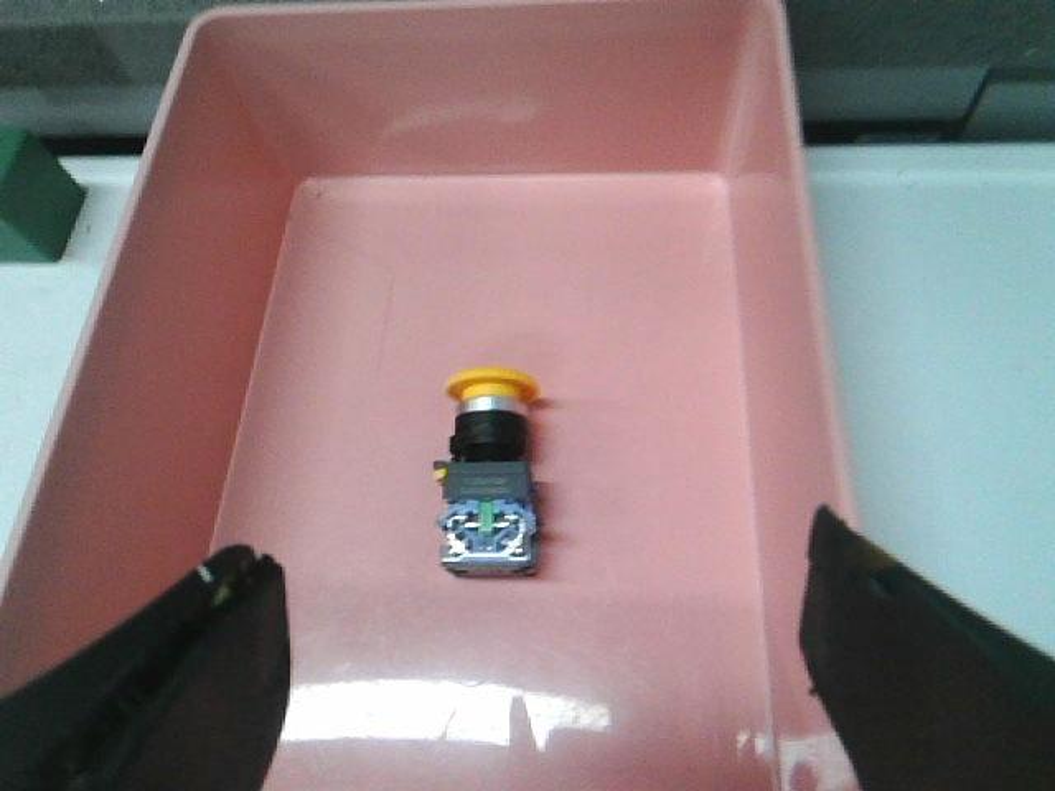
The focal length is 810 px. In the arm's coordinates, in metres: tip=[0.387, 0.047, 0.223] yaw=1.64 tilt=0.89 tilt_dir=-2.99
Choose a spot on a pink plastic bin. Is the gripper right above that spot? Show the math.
Pink plastic bin: pixel (398, 196)
Going straight down, the gripper lands at: (602, 746)
Offset right in the picture ~ -0.085 m
Offset up in the picture ~ 0.249 m
Picture right, in the arm's axes = (cos(yaw), sin(yaw)) = (cos(1.64), sin(1.64)) = (-0.069, 0.998)
Picture up, in the arm's axes = (-sin(yaw), cos(yaw)) = (-0.998, -0.069)
Move = offset right * picture right + offset up * picture up = -0.085 * (-0.069, 0.998) + 0.249 * (-0.998, -0.069) = (-0.243, -0.102) m
New position = tip + move = (0.387, 0.047) + (-0.243, -0.102) = (0.144, -0.055) m
Distance to move = sqrt((-0.243)**2 + (-0.102)**2) = 0.264 m
Lined up (within 0.02 m)? 0.264 >= 0.02, so no
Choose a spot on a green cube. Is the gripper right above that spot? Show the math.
Green cube: pixel (42, 198)
Going straight down, the gripper lands at: (602, 746)
Offset right in the picture ~ -0.254 m
Offset up in the picture ~ 0.245 m
Picture right, in the arm's axes = (cos(yaw), sin(yaw)) = (cos(1.64), sin(1.64)) = (-0.069, 0.998)
Picture up, in the arm's axes = (-sin(yaw), cos(yaw)) = (-0.998, -0.069)
Move = offset right * picture right + offset up * picture up = -0.254 * (-0.069, 0.998) + 0.245 * (-0.998, -0.069) = (-0.227, -0.270) m
New position = tip + move = (0.387, 0.047) + (-0.227, -0.270) = (0.160, -0.223) m
Distance to move = sqrt((-0.227)**2 + (-0.270)**2) = 0.353 m
Lined up (within 0.02 m)? 0.353 >= 0.02, so no
